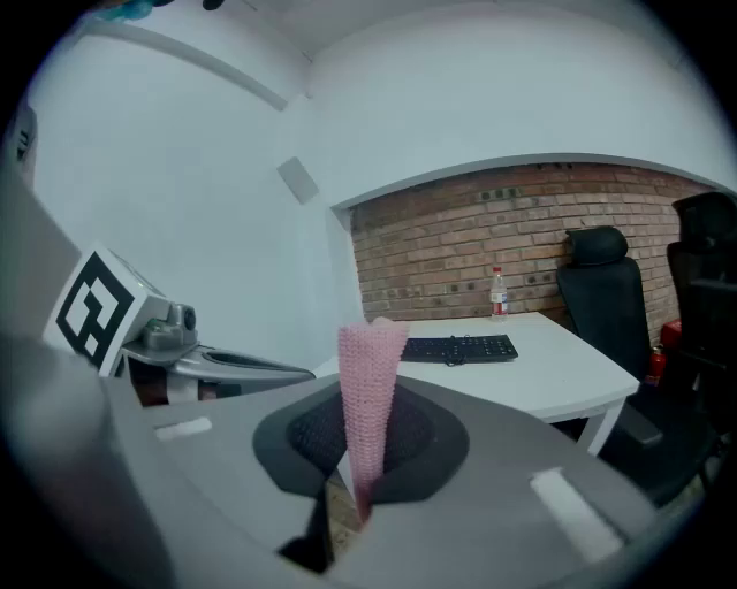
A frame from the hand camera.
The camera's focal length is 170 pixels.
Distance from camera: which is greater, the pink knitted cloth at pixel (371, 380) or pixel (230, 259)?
pixel (230, 259)

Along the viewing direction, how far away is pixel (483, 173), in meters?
~0.650 m

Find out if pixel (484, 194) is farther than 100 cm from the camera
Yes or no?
no

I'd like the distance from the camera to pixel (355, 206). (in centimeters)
~98.4 cm

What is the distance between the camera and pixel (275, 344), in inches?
~25.2 in

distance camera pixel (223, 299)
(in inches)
~19.8 in

